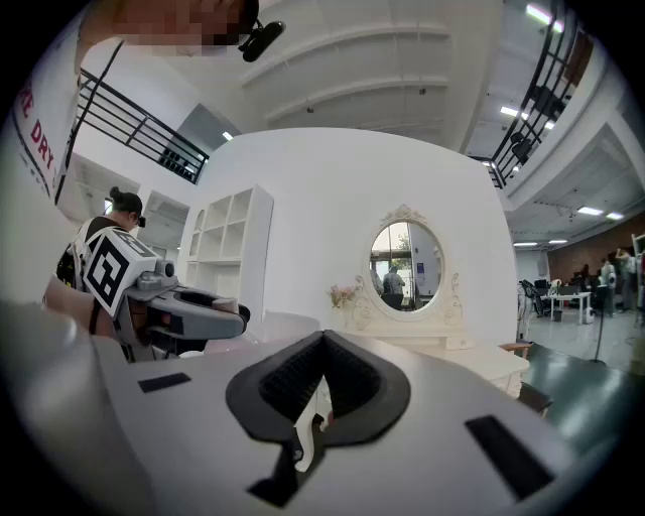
I want to know how far point [301, 293] is from the camera. Use mm. Digits only.
Answer:
1077
Point [421, 292] and point [229, 262]: how much farther off is the second one? Use mm. Digits only.
Answer:
330
Can you tell how far point [385, 225] is from the camera? Use mm. Digits only.
Answer:
938
From this vantage point, how far off is point [226, 243]? Use mm. Digits only.
Answer:
1171
From the camera, how far is point [364, 270]? Use mm. Digits only.
Answer:
932
Distance from point [229, 262] to point [256, 324]? Use mm. Digits only.
Answer:
556
What distance separates point [256, 324] from the camera? Use mm. Digits only.
Answer:
1108
